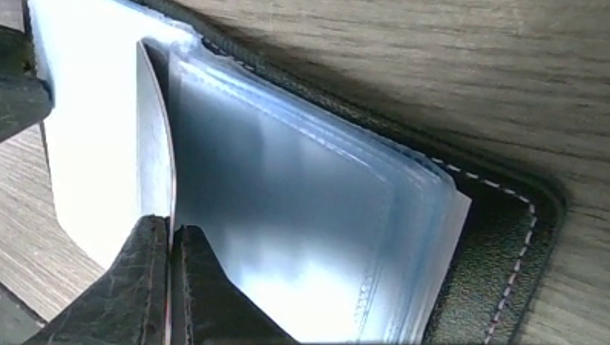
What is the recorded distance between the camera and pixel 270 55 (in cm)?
13.5

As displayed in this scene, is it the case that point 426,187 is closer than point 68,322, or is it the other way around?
point 68,322

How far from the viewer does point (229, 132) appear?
0.147 meters

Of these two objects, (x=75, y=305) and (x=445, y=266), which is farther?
(x=445, y=266)

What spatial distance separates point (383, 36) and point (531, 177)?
0.106 feet

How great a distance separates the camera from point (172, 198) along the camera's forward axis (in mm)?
161

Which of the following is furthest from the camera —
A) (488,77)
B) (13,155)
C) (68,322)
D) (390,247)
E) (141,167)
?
(13,155)

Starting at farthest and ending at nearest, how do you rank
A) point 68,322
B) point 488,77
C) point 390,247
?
point 390,247, point 488,77, point 68,322

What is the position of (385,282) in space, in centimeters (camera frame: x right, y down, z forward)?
(1.5, 2.1, 13.3)

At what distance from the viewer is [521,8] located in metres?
0.099

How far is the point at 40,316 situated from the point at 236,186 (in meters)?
0.226

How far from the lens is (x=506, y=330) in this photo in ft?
0.392

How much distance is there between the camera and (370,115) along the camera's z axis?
12.4 centimetres

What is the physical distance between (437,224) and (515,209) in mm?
14

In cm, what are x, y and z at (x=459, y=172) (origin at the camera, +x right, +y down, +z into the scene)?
(2.5, 0.0, 11.5)

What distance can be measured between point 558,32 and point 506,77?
0.033ft

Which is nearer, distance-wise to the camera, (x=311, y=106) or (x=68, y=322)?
(x=68, y=322)

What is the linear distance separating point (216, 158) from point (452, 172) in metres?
0.058

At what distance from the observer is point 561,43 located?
0.319 ft

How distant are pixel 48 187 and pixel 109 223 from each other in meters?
0.058

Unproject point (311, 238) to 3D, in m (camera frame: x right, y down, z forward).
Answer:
(0.001, 0.014, 0.143)

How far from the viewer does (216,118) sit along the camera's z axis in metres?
0.148

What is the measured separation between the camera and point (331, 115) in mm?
129
